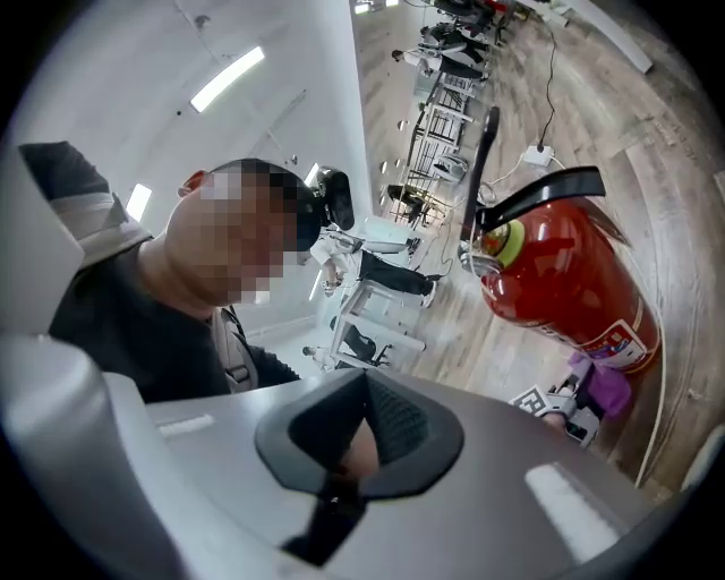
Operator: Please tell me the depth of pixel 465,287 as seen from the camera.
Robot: Pixel 465,287 sits about 104.1 centimeters away.
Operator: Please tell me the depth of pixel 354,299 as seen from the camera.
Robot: Pixel 354,299 sits about 154.3 centimeters away.
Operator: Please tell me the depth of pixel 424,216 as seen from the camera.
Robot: Pixel 424,216 sits about 390.9 centimeters away.
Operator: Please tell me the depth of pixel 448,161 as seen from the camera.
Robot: Pixel 448,161 sits about 177.1 centimeters away.
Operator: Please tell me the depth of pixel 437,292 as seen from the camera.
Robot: Pixel 437,292 sits about 155.4 centimeters away.
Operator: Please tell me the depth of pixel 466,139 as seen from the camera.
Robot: Pixel 466,139 sits about 218.2 centimeters away.
